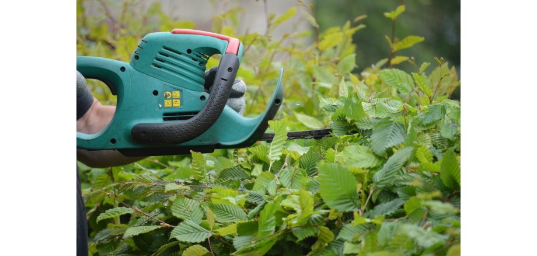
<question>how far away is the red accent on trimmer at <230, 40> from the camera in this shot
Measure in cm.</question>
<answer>roughly 139.5 centimeters</answer>
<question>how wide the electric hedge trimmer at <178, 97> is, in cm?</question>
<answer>roughly 20.9 centimeters</answer>
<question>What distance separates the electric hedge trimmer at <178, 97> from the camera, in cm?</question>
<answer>roughly 138.6 centimeters</answer>
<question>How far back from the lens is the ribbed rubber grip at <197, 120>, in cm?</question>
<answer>roughly 135.4 centimeters</answer>
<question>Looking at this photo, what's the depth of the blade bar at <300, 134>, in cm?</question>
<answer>roughly 137.7 centimeters</answer>
